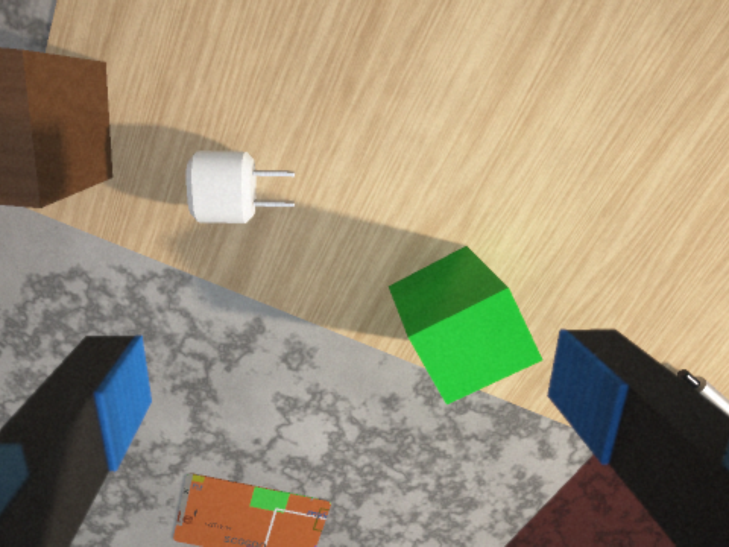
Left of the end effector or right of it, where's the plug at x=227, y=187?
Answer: left
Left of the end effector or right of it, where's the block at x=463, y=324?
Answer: right
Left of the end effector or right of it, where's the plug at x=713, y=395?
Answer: right
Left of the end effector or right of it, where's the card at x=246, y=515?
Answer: left
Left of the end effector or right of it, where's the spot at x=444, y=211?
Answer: right
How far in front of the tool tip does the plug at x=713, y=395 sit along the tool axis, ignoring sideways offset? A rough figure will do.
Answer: 10 cm
